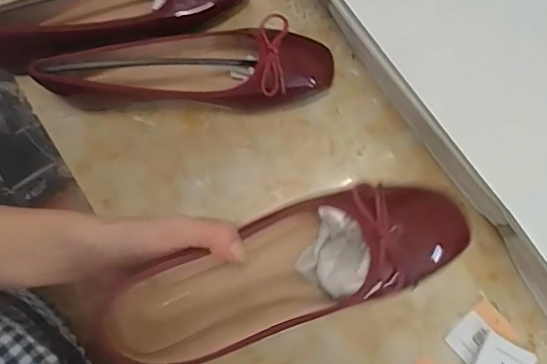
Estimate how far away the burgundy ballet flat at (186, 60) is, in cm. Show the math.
Endpoints: (64, 97), (326, 46)
Physical size ≈ 24.4 cm
Size in pixels = √((326 - 64)² + (97 - 46)²) = 267 px
Focal length ≈ 490 px
Distance = focal length × physical size / size in pixels = 490 × 24.4 / 267 = 44.8 cm
